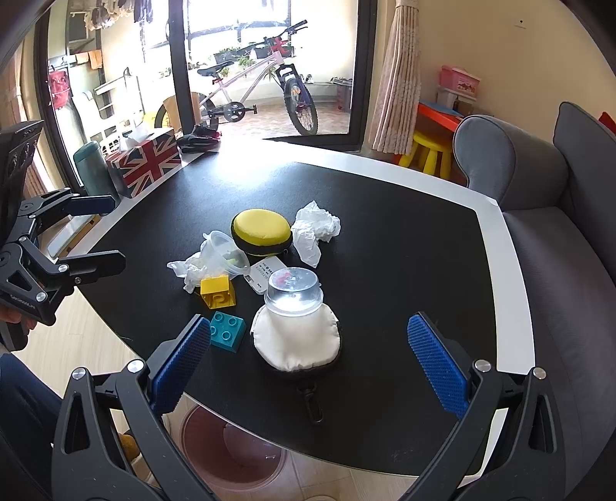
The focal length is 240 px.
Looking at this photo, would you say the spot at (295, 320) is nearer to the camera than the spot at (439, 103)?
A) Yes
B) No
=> A
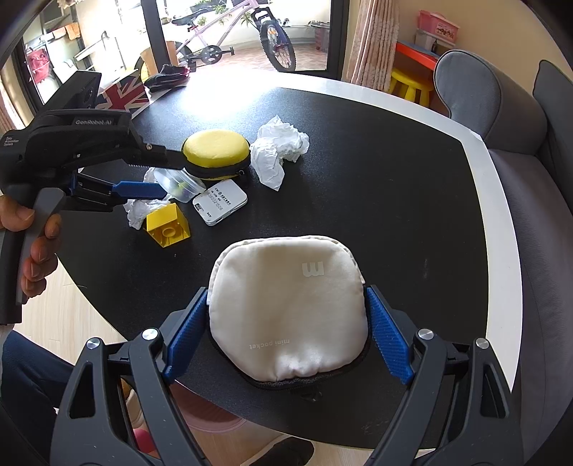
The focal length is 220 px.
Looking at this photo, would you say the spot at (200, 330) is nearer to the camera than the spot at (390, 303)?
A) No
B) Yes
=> B
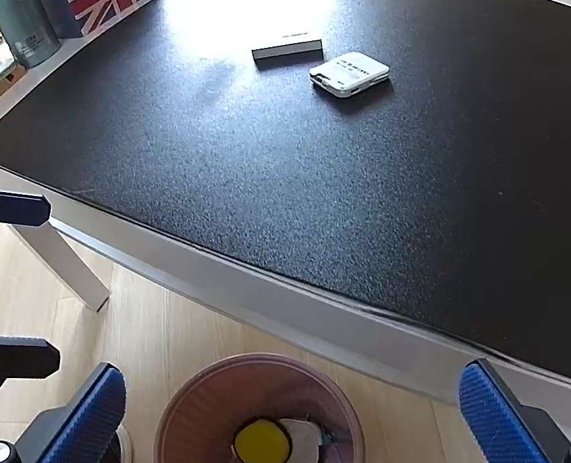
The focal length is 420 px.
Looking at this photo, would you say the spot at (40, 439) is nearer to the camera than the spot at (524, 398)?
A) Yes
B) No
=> A
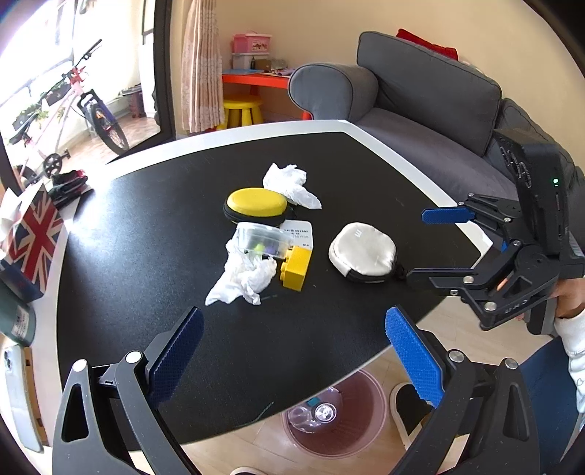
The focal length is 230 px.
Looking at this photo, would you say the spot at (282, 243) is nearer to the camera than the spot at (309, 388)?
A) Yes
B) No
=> B
